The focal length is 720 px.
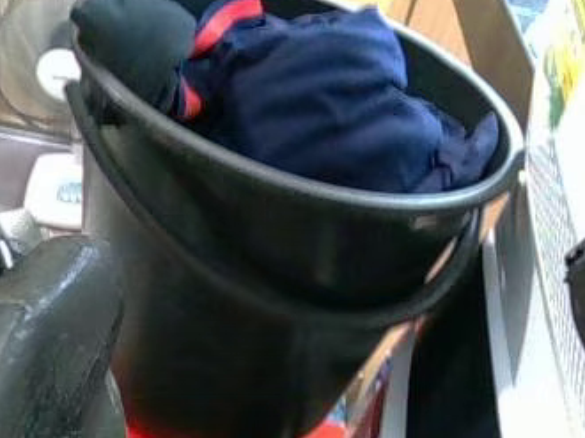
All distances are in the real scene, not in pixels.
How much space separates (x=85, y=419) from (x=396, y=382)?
0.365 m

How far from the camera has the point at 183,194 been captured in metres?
0.377

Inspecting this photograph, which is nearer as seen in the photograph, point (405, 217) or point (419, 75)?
point (405, 217)

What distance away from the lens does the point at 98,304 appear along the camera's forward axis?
88mm

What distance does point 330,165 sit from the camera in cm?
42.8

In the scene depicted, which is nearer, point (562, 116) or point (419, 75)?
point (562, 116)

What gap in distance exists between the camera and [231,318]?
1.333 feet

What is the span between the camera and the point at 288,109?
427 mm

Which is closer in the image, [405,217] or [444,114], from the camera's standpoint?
[405,217]

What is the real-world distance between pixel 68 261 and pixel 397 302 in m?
0.344

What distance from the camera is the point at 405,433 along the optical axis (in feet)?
1.340

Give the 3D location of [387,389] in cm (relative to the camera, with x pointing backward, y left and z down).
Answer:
(-42.7, -5.8, 10.4)

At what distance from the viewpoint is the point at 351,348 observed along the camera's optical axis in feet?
1.388

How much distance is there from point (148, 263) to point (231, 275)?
0.186 ft

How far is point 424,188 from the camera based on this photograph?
44.4cm

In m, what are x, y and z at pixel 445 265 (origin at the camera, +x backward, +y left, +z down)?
(-0.421, -0.090, 0.028)

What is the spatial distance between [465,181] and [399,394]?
134 mm

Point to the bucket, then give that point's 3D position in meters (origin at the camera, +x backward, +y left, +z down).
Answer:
(243,304), at (-0.394, 0.026, 0.048)
